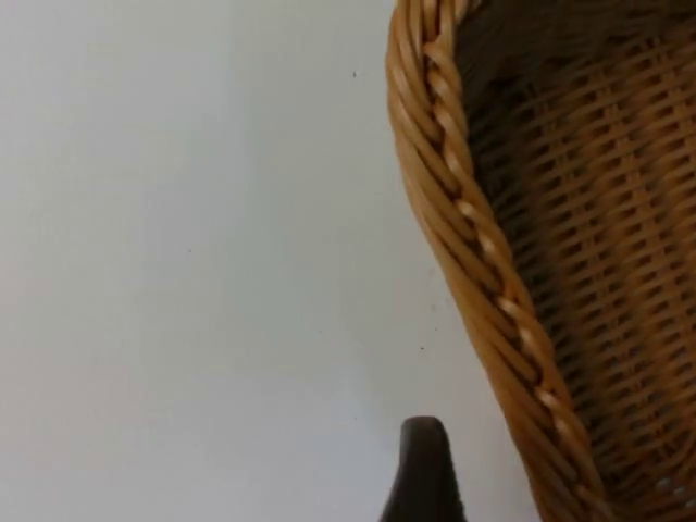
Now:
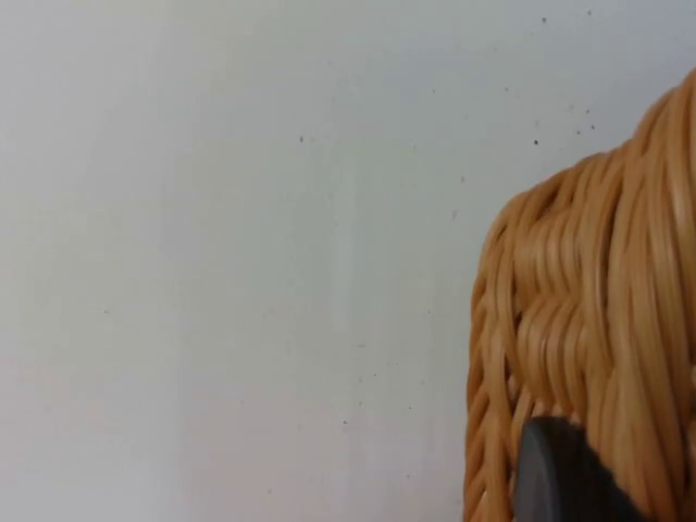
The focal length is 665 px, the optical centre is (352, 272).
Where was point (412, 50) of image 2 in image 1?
out of view
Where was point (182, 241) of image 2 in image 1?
[257, 171]
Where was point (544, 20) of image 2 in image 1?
out of view
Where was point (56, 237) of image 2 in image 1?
[144, 174]
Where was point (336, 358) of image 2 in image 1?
[413, 273]
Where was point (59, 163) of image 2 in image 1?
[141, 106]
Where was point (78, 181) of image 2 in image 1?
[159, 121]
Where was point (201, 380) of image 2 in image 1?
[288, 300]
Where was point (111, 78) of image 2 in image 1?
[179, 24]
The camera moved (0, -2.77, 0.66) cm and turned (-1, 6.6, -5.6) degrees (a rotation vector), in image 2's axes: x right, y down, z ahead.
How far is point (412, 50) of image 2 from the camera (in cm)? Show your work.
Same point in image 1: out of view, so can't triangulate
Estimated depth ≈ 20.2 cm
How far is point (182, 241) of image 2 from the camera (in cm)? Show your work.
Same point in image 1: (257, 171)
Lens distortion: small
Without the rotation = (257, 171) rotated by (1, -6.6, 5.6) degrees = (188, 144)
Shift in y = 144 − 241 = -97 px
Pixels from centre = 144 − 272 = -128 px
Depth = (focal length × move down − pixels from centre × move ahead) / shift = (665 × (-2.77) − (-128) × 0.66) / (-97) = (-1842.05 − (-84.48)) / (-97) = -1757.57 / (-97) = 18.1 cm
